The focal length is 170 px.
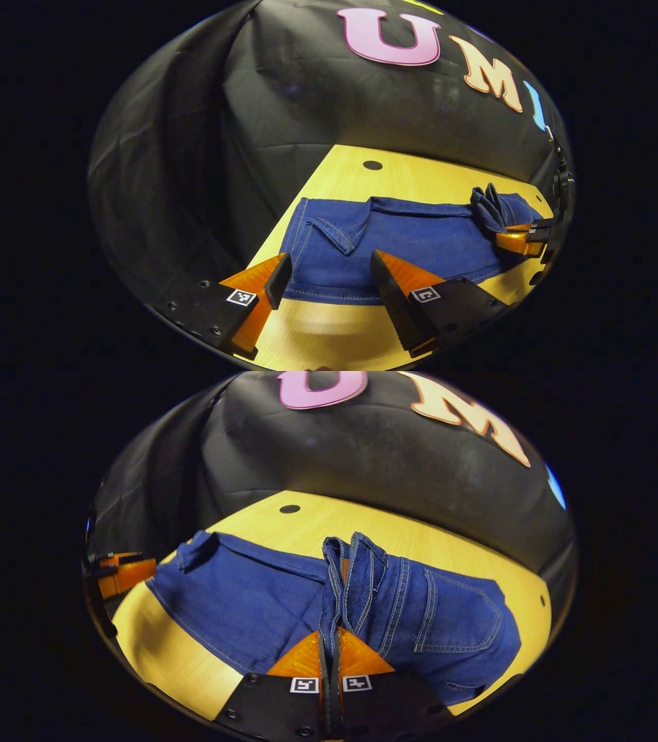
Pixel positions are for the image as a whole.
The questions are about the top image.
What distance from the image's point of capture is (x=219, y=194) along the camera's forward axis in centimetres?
47.9

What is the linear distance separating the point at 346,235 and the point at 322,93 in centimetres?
45.6

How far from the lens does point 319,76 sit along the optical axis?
388mm

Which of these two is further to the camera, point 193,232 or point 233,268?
point 233,268

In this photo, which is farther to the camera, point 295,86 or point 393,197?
point 295,86

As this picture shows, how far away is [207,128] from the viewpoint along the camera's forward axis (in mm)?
391

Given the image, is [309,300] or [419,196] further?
[419,196]

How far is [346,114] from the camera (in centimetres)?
45.8

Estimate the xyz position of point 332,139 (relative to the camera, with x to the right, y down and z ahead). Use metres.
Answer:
(0.014, -0.184, 0.524)

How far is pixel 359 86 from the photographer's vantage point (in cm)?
38.5

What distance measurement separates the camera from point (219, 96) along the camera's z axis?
39.9 cm

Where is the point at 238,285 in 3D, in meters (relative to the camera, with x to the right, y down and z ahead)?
(-0.058, 0.071, 0.076)

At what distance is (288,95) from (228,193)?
438mm

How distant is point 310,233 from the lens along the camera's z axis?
0.23 meters

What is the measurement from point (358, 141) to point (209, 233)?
616 millimetres

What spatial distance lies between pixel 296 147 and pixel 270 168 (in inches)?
5.65

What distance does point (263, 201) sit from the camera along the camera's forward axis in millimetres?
666
